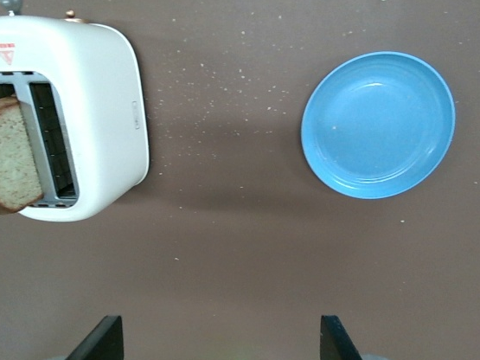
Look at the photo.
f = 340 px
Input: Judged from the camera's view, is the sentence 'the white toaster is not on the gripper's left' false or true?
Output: false
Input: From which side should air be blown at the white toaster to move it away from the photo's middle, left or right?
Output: right
